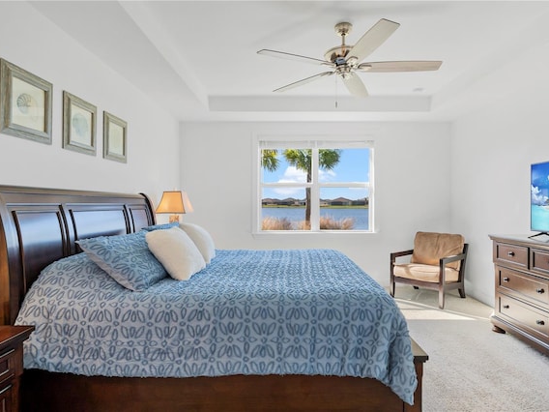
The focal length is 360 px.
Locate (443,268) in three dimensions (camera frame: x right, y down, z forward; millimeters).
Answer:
(1902, 703, 4029)

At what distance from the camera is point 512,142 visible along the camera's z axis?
12.2 ft

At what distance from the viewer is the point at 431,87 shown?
4.16 meters

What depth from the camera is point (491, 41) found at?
9.60ft

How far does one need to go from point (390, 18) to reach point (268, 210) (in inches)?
126

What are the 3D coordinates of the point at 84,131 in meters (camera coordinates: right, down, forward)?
(-1.44, -0.57, 2.82)

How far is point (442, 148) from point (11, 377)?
5.19m

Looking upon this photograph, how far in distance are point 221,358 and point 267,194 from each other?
3682mm

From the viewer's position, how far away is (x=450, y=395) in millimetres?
2217

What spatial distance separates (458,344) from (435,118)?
3.07m

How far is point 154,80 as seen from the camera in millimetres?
3491

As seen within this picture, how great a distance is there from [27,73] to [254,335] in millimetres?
1987

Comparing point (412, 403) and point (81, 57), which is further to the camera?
point (81, 57)

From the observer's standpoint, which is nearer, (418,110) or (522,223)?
(522,223)

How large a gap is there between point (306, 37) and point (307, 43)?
0.11 meters

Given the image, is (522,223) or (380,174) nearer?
(522,223)

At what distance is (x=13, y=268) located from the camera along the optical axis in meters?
1.82

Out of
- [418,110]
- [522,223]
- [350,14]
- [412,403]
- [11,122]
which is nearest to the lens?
[412,403]

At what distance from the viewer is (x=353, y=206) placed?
208 inches

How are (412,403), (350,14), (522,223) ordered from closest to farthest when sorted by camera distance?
(412,403) → (350,14) → (522,223)

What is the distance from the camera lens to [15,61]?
211 cm

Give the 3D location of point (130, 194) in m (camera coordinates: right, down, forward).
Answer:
(-1.30, -0.10, 3.34)

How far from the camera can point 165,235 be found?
2.41 meters
